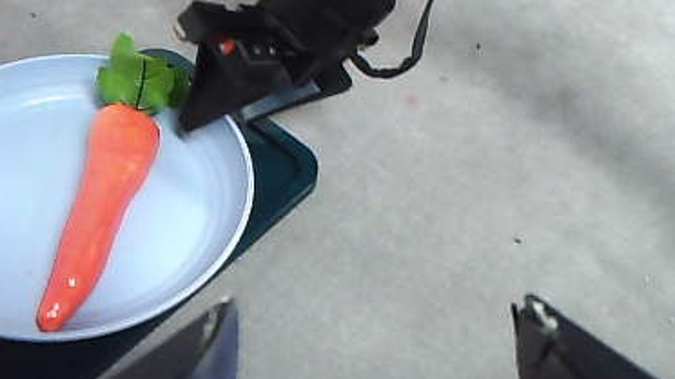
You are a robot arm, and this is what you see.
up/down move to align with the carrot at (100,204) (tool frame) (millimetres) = 119 down
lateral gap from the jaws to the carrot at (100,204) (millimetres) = 161 to the left
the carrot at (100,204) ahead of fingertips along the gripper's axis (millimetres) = 320
